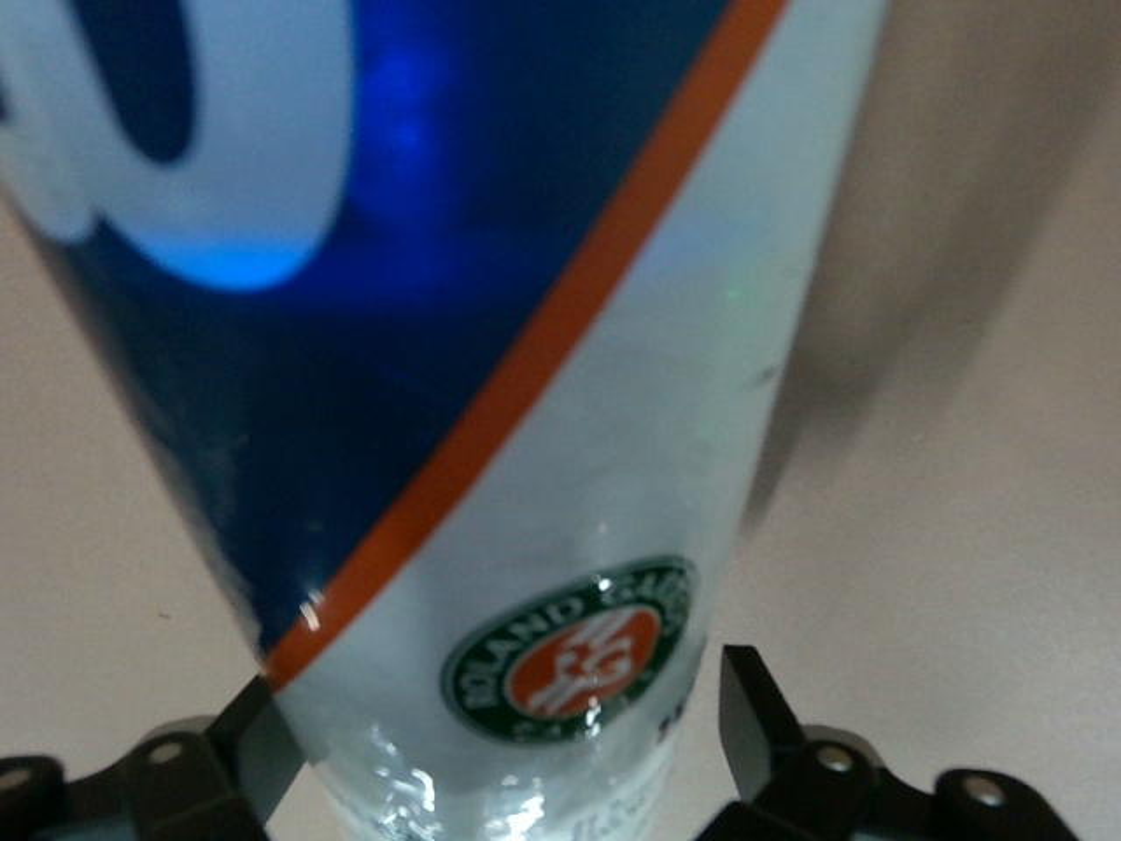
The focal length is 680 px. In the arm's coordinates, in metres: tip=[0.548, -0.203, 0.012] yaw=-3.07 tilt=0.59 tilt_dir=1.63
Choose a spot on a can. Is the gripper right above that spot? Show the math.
Can: at (528, 440)
Spot straight below the gripper: (527, 604)
Gap right in the image ≈ 0.007 m
Gap up in the image ≈ 0.097 m
Image right, in the arm's axes = (cos(yaw), sin(yaw)) = (cos(-3.07), sin(-3.07)) = (-0.997, -0.072)
Image up, in the arm's axes = (-sin(yaw), cos(yaw)) = (0.072, -0.997)
Move = gap right · image right + gap up · image up = 0.007 · (-0.997, -0.072) + 0.097 · (0.072, -0.997) = (0.000, -0.097) m
Goal = tip + move = (0.548, -0.203) + (0.000, -0.097) = (0.548, -0.300) m
Distance to move = √(0.000² + (-0.097)²) = 0.097 m
Lined up (within 0.02 m)? 0.097 ≥ 0.02, so no
